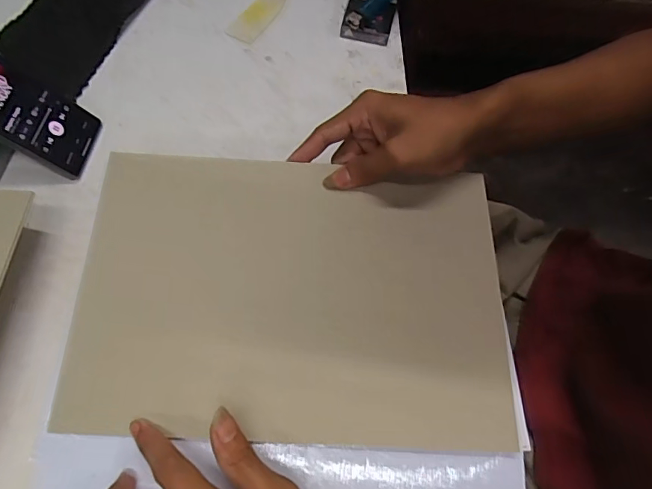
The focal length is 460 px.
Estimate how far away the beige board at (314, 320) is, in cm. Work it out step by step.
Edges: (73, 311), (507, 332)
Real size ≈ 32.0 cm
Size in pixels = sqrt((507 - 73)^2 + (332 - 311)^2) = 435 px
Depth = focal length * real size / size in pixels = 460 * 32.0 / 435 = 33.8 cm
